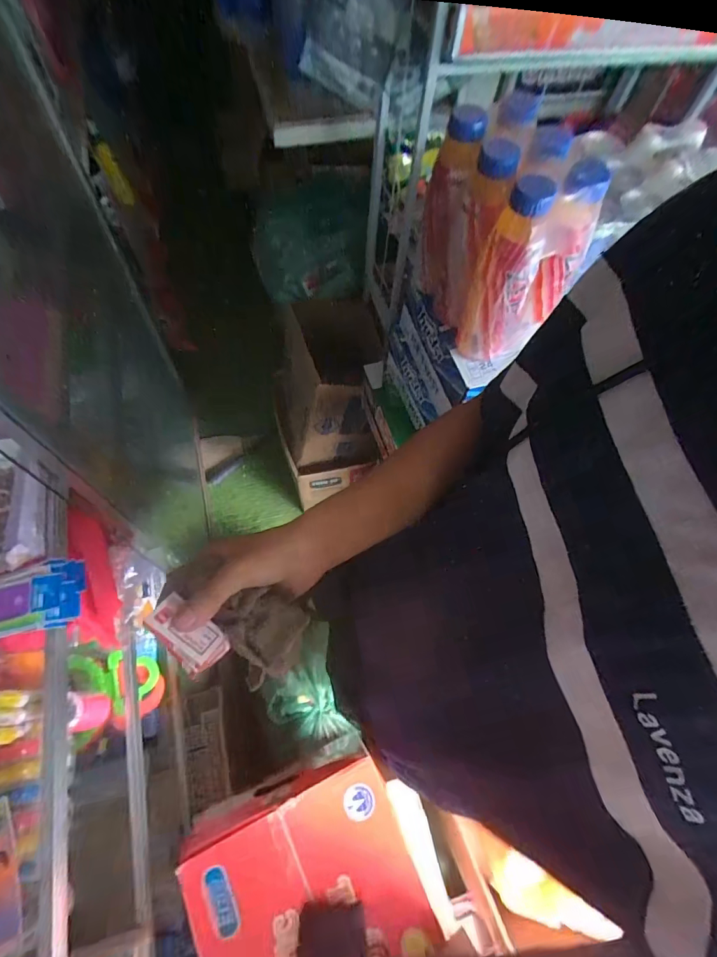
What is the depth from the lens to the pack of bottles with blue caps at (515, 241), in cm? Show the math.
Opposite edges: (538, 97), (459, 353)
True span across the view: about 32.7 cm
Apparent span = sqrt((538 - 459)^2 + (353 - 97)^2) = 268 px
Focal length: about 440 px
Distance from the camera = focal length * true span / apparent span = 440 * 32.7 / 268 = 53.7 cm
